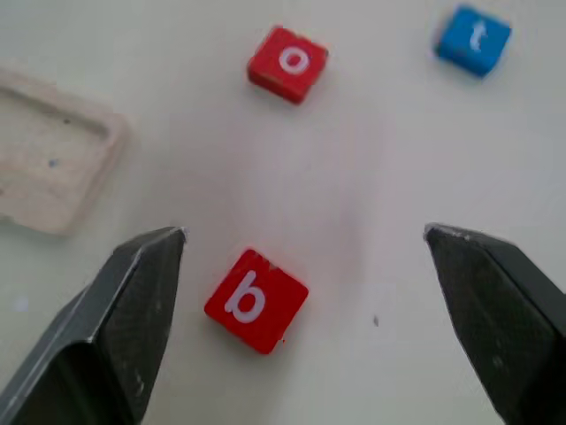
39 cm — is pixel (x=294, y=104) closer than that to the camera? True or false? true
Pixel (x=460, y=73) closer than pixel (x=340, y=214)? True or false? false
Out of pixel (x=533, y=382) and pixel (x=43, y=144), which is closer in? pixel (x=533, y=382)
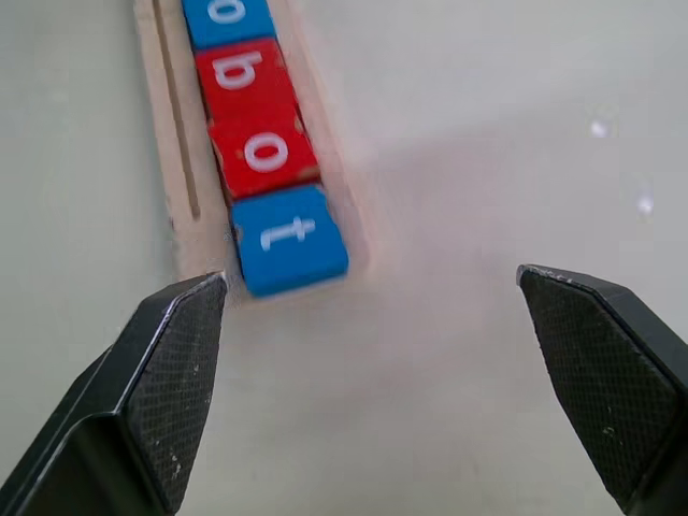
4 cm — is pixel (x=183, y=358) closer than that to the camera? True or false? false
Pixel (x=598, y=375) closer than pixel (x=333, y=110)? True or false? true
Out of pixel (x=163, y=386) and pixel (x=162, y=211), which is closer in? pixel (x=163, y=386)
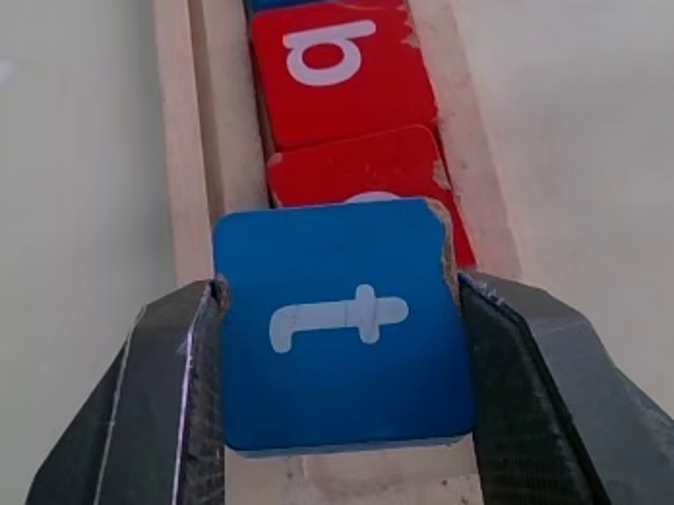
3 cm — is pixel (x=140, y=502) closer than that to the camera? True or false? false
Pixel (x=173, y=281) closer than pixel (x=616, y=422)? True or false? false
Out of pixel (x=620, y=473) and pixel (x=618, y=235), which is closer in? pixel (x=620, y=473)
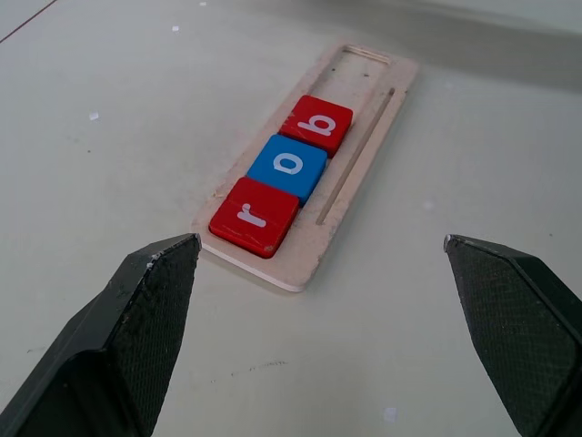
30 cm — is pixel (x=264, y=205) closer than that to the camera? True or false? true
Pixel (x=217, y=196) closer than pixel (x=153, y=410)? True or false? false
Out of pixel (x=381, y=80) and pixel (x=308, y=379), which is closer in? pixel (x=308, y=379)
